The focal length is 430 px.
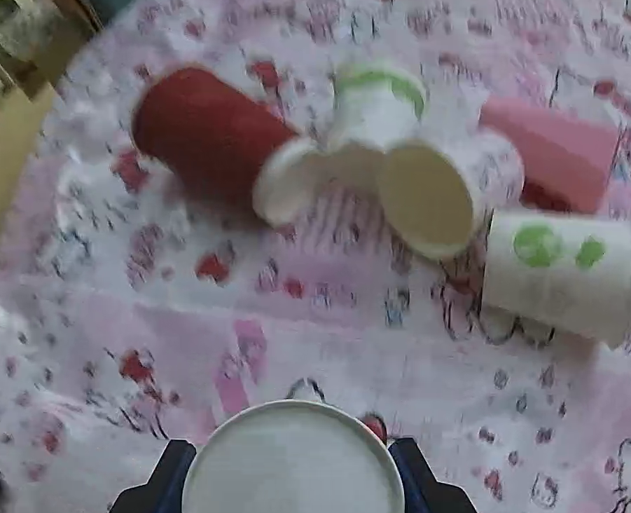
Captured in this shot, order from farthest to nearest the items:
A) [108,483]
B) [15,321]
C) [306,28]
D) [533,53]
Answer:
[306,28] > [533,53] > [15,321] > [108,483]

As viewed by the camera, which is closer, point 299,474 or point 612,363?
point 299,474

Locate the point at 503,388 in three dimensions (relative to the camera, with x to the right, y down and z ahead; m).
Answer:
(0.102, 0.067, 0.208)

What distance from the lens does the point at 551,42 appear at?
1.183 ft

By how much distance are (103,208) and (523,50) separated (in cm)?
41.6

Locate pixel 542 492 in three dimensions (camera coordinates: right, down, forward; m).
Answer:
(0.120, 0.114, 0.175)

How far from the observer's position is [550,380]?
0.675 ft

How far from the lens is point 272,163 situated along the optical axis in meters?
0.25

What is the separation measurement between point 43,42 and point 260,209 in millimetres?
752

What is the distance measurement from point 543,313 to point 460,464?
0.287ft

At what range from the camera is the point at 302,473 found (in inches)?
3.81

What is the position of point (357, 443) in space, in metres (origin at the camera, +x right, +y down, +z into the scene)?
(0.011, 0.047, 0.102)

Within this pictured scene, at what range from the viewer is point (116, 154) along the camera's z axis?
1.177 ft

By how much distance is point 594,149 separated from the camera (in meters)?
0.22

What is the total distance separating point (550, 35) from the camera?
0.37 m

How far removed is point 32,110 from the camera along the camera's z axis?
1731mm

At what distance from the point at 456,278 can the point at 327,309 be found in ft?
0.27

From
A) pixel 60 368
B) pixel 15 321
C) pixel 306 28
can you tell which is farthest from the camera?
pixel 306 28

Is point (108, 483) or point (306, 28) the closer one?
point (108, 483)

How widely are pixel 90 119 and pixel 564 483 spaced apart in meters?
0.51

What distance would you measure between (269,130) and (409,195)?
3.69 inches

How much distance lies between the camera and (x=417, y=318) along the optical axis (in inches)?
9.53

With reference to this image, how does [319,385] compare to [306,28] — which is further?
[306,28]
